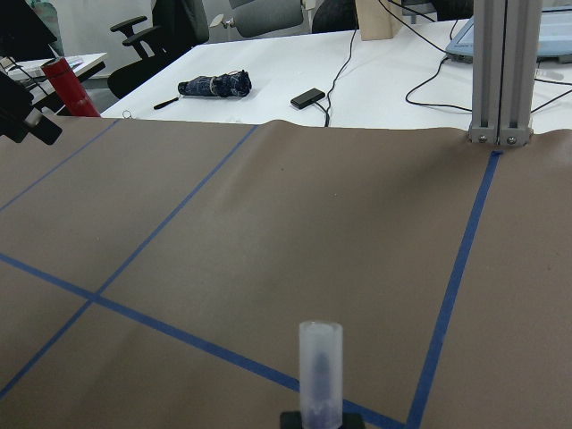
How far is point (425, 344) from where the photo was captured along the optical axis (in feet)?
1.17

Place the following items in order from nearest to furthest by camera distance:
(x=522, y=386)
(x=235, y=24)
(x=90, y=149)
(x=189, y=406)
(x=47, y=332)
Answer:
(x=522, y=386), (x=189, y=406), (x=47, y=332), (x=90, y=149), (x=235, y=24)

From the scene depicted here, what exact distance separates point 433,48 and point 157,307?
2.980ft

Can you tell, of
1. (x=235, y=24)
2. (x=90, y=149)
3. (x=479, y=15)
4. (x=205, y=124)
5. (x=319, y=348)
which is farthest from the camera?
(x=235, y=24)

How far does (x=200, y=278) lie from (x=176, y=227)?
0.385 ft

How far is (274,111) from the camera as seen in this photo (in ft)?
3.30

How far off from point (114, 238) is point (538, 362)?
1.766ft

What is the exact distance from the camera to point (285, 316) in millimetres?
419

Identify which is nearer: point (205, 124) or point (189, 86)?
point (205, 124)

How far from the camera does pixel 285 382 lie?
14.44 inches

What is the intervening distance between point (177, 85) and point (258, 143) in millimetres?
775

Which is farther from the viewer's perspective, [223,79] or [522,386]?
[223,79]

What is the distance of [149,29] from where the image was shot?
2.33m

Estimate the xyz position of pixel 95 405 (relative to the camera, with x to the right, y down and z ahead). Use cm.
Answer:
(-18.7, 18.9, 40.3)

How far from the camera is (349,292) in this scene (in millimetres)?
420

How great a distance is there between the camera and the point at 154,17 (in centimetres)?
251.8

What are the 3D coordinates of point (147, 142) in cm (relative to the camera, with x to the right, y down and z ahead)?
(-27.6, -14.0, 81.9)

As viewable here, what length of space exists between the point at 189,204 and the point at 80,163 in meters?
0.36

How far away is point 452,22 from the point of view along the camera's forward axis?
43.50 inches

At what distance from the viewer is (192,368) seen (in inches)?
15.90

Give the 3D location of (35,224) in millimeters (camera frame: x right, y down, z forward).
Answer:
(-427, 20, 701)

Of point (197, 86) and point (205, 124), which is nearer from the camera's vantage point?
point (205, 124)
